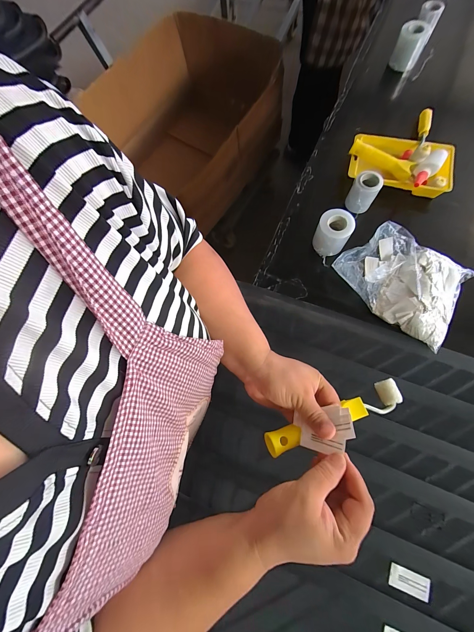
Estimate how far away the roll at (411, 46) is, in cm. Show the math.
Edge pixels: (419, 20), (398, 73)
True size: about 14.1 cm
Size in pixels = sqrt((419 - 398)^2 + (73 - 20)^2) = 57 px
Focal length: about 250 px
Distance = focal length * true size / size in pixels = 250 * 14.1 / 57 = 61.8 cm
